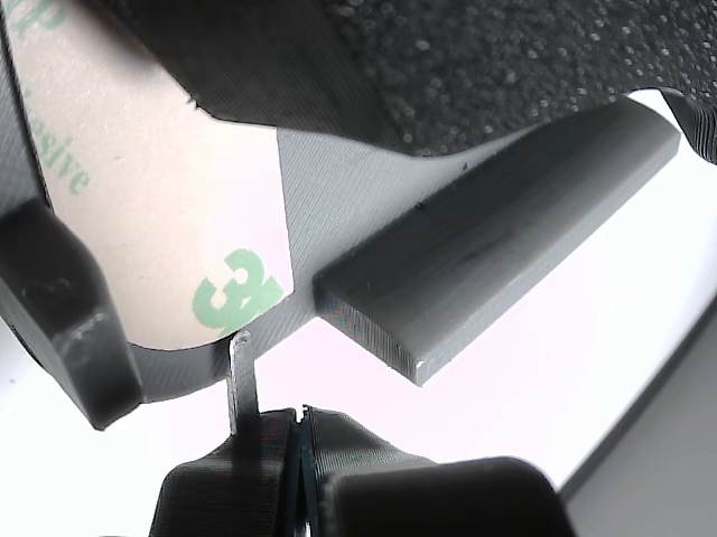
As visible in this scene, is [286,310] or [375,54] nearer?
[375,54]

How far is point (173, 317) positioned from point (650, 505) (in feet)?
2.245

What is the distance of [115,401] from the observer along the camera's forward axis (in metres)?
0.066

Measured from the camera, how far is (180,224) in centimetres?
8.8

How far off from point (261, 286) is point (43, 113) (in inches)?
1.76

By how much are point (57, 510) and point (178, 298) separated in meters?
0.103

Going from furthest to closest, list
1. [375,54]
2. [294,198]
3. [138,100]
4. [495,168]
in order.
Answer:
[495,168], [294,198], [138,100], [375,54]

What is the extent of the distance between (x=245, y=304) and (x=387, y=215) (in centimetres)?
2.9

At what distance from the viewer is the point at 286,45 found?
0.052m

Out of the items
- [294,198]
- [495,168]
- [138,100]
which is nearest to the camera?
[138,100]

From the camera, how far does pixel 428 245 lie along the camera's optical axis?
0.400ft

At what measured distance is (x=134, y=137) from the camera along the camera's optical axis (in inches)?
3.05

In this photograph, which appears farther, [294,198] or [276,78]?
[294,198]

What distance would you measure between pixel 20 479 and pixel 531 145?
0.130 m

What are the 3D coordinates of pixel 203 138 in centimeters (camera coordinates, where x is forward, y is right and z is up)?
(8.4, -1.9, 1.7)

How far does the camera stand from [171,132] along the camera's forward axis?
8.1cm

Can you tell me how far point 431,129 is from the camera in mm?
61

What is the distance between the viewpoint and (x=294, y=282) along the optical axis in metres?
0.111

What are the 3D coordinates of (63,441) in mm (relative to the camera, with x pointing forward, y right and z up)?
(158, -69, -35)

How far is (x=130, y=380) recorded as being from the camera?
0.220 feet

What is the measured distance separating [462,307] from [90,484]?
0.356ft

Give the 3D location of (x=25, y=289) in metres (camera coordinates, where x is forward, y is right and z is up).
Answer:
(0.061, -0.030, 0.000)

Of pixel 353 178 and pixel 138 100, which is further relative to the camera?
pixel 353 178
